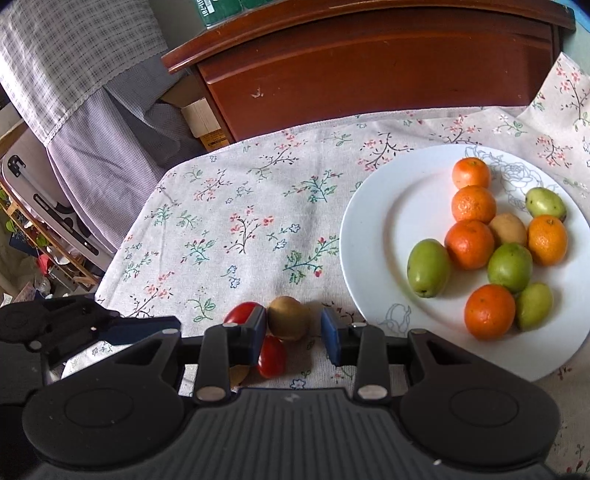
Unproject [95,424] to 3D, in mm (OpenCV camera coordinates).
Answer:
(-40, 36, 37)

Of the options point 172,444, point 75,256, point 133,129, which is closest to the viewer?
point 172,444

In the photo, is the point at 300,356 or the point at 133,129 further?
the point at 133,129

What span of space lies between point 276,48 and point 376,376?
0.984 ft

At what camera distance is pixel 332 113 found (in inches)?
11.49

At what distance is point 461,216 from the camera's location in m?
0.15

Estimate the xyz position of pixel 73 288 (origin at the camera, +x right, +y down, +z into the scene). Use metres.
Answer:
(-0.937, 0.173, 0.898)

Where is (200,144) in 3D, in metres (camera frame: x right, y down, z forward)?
(-0.187, -0.215, 0.517)

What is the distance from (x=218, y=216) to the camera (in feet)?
0.91

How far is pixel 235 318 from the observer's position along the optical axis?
168mm

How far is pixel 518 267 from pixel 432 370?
0.10 metres

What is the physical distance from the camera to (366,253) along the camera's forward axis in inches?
6.85

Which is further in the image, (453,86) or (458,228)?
(453,86)

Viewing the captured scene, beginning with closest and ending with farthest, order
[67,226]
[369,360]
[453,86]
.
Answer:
[369,360], [453,86], [67,226]

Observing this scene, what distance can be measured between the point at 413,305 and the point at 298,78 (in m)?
0.26

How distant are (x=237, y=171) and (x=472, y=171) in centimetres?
25.3

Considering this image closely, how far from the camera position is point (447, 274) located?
135 millimetres

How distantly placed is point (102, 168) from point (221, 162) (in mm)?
317

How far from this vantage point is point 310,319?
0.556 feet

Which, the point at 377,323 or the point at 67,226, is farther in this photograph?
the point at 67,226

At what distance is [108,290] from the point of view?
26.4 centimetres

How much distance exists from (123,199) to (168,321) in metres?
0.47

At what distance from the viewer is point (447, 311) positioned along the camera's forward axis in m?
0.14
